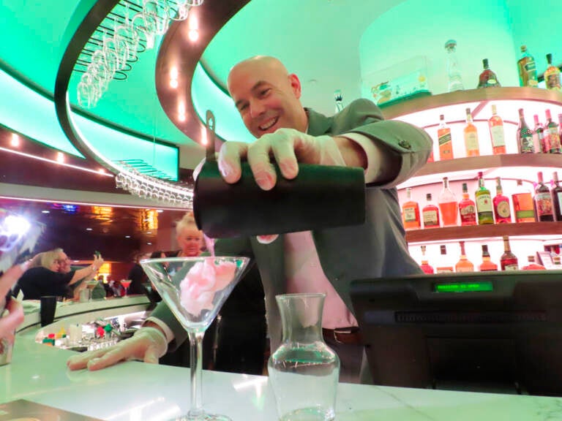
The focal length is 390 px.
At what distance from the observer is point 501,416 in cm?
49

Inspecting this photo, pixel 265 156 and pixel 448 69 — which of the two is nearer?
pixel 265 156

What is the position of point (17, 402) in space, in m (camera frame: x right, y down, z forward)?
(-0.45, 0.33, 0.66)

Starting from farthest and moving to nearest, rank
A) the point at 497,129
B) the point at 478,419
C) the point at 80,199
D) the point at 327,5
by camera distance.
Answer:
the point at 80,199 > the point at 327,5 > the point at 497,129 > the point at 478,419

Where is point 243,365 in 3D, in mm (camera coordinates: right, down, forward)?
(-203, 837, 2094)

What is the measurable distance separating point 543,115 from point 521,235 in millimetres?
813

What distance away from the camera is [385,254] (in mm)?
1014

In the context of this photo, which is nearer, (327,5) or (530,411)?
(530,411)

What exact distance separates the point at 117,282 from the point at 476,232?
655cm

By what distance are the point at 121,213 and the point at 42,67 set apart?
3.37 meters

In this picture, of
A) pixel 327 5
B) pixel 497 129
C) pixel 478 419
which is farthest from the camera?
pixel 327 5

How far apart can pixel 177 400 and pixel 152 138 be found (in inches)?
198

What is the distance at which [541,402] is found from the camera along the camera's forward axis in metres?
0.52

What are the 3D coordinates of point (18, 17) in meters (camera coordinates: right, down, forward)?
(-2.02, -1.48, 2.99)

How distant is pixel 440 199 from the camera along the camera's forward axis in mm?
2229

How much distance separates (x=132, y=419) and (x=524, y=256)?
231cm

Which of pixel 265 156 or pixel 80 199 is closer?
pixel 265 156

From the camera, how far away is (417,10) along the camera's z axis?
7.70 ft

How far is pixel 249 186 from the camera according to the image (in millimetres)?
525

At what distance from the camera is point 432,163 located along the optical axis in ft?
6.55

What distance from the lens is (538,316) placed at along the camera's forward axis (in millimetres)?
486

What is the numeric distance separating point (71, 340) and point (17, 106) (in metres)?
2.55

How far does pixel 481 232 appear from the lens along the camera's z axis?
1.87 metres
